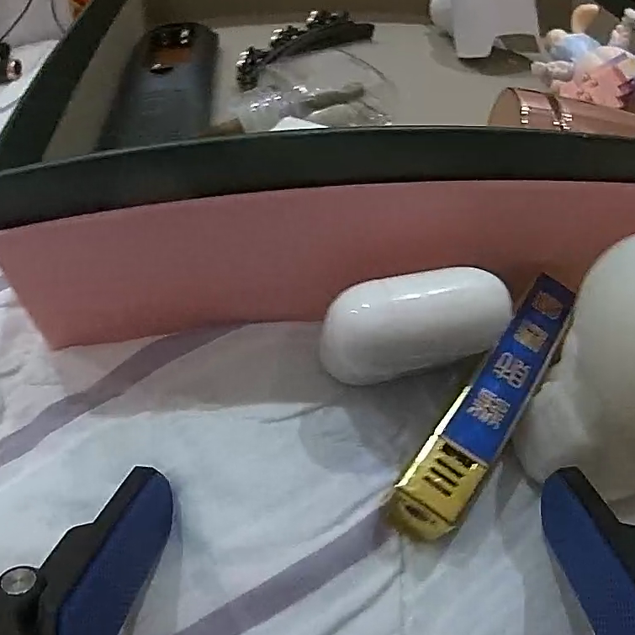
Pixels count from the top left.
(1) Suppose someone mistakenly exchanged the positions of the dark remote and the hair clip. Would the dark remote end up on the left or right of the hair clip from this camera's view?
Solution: right
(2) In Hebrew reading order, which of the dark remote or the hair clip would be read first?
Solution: the hair clip
